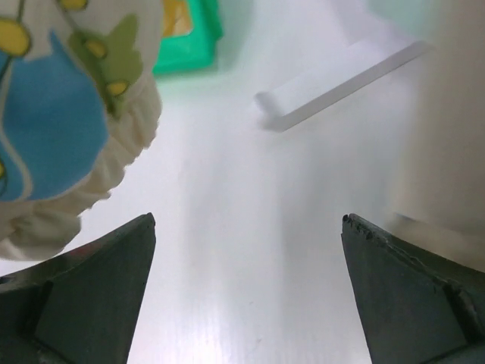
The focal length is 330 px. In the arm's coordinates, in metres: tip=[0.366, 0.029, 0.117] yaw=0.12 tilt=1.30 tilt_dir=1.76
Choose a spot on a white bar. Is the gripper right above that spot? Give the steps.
White bar: at (341, 86)
Going straight down, the gripper lands at: (283, 260)
Error right in the image ≈ 0.057 m
Error up in the image ≈ 0.136 m
Image right, in the arm's axes = (cos(yaw), sin(yaw)) = (cos(0.12), sin(0.12)) = (0.993, 0.120)
Image up, in the arm's axes = (-sin(yaw), cos(yaw)) = (-0.120, 0.993)
Move = error right × image right + error up × image up = 0.057 × (0.993, 0.120) + 0.136 × (-0.120, 0.993) = (0.040, 0.142) m
Goal = tip + move = (0.366, 0.029) + (0.040, 0.142) = (0.406, 0.171) m
Distance to move = √(0.040² + 0.142²) = 0.148 m
Lined up (within 0.02 m)? 0.148 ≥ 0.02, so no
